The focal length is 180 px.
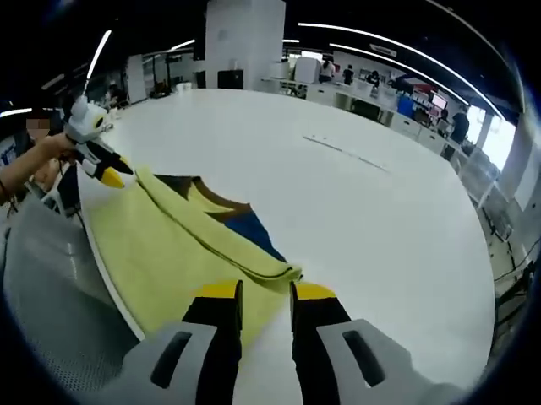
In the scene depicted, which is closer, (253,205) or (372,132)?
(253,205)

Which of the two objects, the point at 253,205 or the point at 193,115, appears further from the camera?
the point at 193,115

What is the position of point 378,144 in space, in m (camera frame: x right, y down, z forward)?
(0.400, -0.212, 0.531)

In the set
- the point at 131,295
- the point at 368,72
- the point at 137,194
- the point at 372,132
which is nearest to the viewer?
the point at 131,295

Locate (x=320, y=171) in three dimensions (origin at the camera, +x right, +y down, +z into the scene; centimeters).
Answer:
(11.4, -6.7, 36.5)

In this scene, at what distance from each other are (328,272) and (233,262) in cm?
11.7

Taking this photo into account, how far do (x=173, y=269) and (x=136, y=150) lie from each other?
0.45 m

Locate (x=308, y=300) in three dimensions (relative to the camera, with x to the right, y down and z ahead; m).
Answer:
(0.021, 0.051, 0.082)

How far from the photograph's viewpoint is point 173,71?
417.0 cm

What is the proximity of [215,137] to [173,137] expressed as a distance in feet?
0.48

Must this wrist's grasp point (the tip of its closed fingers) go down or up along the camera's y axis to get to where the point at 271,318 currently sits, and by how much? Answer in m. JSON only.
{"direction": "down", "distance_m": 0.066}

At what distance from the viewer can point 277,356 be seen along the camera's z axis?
12.9 centimetres

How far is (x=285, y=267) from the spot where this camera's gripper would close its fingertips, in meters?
0.07

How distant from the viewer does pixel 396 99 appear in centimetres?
150.7

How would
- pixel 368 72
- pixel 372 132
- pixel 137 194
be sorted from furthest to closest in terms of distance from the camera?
pixel 368 72
pixel 372 132
pixel 137 194

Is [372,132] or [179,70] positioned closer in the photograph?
[372,132]

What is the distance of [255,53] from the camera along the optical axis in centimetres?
209.8

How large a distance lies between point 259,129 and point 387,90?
7.019ft

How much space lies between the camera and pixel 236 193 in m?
0.30

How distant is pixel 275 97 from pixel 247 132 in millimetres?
634

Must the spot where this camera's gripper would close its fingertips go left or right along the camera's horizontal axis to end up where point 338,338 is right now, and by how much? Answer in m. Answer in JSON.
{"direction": "right", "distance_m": 0.017}

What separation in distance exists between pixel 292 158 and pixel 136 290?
390mm

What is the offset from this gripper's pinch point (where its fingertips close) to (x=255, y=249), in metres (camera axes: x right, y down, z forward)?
(-0.025, 0.000, 0.083)

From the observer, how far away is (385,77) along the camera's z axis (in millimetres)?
3665

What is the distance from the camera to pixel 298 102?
87.7 centimetres

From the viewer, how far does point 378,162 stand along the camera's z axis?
16.81 inches

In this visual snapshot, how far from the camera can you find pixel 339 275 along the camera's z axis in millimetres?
198
